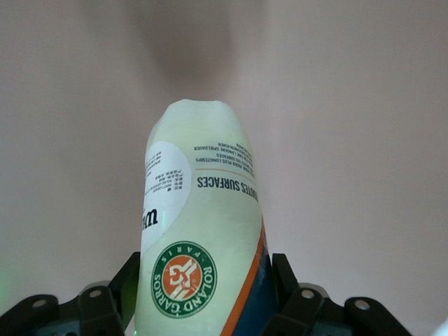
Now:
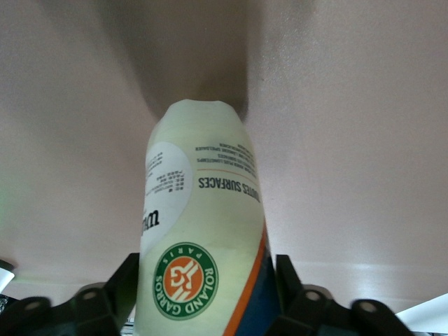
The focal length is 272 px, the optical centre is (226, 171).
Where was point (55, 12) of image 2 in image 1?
[93, 151]
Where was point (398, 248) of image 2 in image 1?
hidden
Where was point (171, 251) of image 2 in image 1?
moved
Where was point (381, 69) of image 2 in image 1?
[267, 169]
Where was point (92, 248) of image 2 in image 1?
hidden
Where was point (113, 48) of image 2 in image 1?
[121, 166]
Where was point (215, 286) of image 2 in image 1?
moved
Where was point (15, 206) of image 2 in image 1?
[32, 280]
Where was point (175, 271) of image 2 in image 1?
moved
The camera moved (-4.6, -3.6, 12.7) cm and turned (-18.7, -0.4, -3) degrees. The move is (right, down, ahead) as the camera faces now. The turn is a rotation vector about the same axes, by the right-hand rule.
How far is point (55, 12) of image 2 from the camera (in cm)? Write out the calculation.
Match in image 1: (93, 151)
Lens distortion: small
Corrected for the turn = (93, 151) rotated by (18.7, 0.4, 3) degrees = (88, 49)
Parallax in y = 49 - 12 = 37 px
Pixels from centre = 49 - 171 = -122 px
Depth = (focal length * move down - pixels from centre * move ahead) / parallax = (272 * (-3.6) - (-122) * 12.7) / 37 = (-979.2 - (-1549.4)) / 37 = 570.2 / 37 = 15.4 cm
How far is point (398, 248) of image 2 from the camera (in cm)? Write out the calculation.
Match in image 1: hidden, so can't triangulate
Estimated depth: about 39.8 cm
